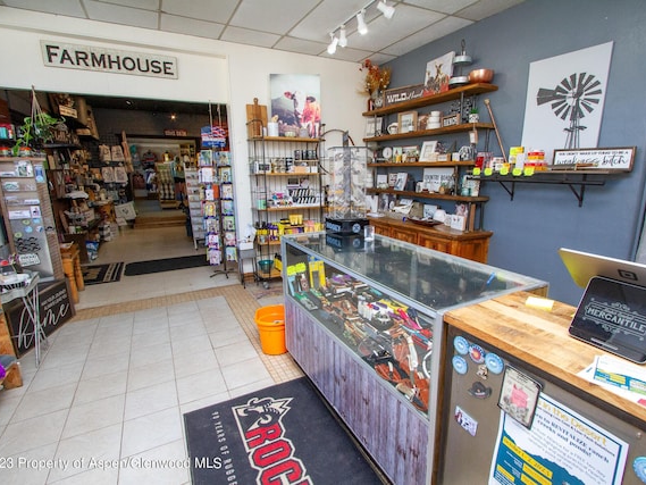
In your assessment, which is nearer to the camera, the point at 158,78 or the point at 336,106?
the point at 158,78

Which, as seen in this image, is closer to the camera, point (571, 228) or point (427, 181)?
point (571, 228)

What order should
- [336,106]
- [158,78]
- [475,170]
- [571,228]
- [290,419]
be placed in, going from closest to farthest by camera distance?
[290,419] → [571,228] → [475,170] → [158,78] → [336,106]

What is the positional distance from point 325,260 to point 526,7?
333cm

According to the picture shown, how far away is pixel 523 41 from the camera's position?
324cm

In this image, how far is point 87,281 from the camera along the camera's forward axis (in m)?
5.40

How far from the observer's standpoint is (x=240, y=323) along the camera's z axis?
12.3 ft

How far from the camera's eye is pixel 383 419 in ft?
5.41

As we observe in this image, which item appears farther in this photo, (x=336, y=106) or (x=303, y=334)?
(x=336, y=106)

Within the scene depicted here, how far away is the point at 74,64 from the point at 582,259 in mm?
5256

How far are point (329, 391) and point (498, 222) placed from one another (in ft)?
8.97

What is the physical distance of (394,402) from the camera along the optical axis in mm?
1546

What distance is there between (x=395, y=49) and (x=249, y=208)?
3.11m

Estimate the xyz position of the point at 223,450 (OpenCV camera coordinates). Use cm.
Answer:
(-60, 126, 203)

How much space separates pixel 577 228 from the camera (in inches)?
115

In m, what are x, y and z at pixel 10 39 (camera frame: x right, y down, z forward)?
(-3.40, -2.22, 3.73)

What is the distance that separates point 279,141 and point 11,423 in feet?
13.6

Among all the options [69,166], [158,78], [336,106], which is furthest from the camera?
[69,166]

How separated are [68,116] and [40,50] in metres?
2.67

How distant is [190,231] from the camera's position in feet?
27.7

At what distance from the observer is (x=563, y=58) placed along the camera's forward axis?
9.55ft

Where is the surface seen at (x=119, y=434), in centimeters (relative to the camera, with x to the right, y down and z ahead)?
(-133, 125, 220)

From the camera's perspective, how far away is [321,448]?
200 centimetres
